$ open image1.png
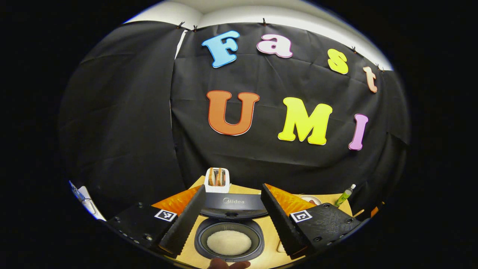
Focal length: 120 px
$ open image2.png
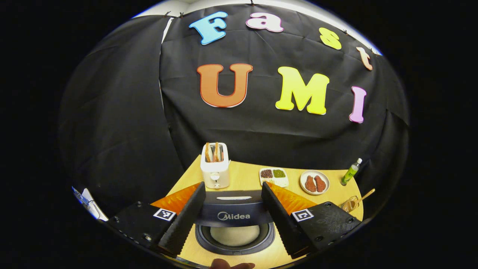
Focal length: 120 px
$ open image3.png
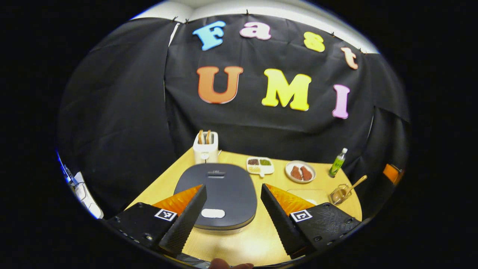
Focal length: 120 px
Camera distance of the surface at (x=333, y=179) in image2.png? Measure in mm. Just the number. 486
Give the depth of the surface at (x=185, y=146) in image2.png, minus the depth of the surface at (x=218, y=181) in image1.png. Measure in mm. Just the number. 303
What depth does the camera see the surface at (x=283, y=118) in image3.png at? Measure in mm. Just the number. 736
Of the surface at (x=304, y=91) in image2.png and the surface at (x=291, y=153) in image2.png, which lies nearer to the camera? surface at (x=304, y=91) in image2.png
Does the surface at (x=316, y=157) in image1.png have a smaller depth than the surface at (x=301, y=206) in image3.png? no
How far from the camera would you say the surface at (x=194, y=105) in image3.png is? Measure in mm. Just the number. 758
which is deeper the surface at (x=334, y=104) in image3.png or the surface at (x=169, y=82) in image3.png surface at (x=169, y=82) in image3.png
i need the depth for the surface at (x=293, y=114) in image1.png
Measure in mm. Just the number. 612
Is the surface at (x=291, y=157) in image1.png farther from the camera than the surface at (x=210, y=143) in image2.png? yes
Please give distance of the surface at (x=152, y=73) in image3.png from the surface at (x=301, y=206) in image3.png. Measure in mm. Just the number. 976
